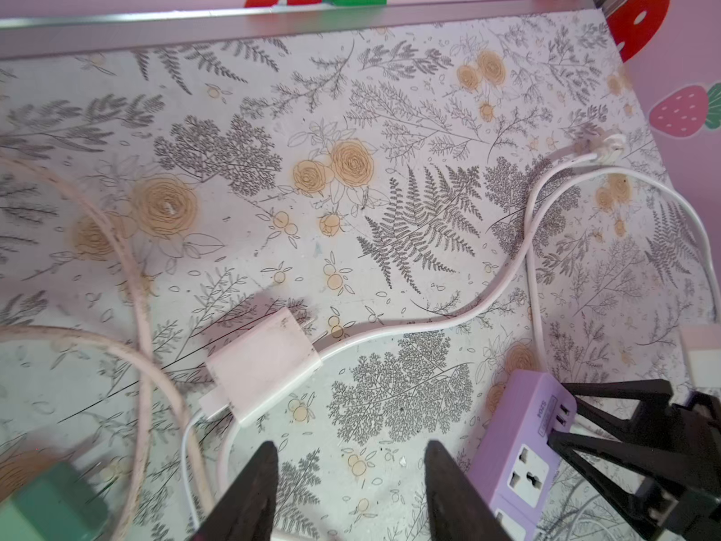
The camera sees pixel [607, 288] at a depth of 35 cm.
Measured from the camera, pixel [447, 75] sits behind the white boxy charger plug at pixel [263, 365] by 13 cm.
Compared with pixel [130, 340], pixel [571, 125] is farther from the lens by 20 cm.
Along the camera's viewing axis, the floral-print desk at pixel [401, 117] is 29 cm out.
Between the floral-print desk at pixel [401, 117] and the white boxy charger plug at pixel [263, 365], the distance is 24 cm.
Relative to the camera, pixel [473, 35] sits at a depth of 34 cm.
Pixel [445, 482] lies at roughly 7 cm from the camera.
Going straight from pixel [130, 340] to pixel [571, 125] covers 49 cm.
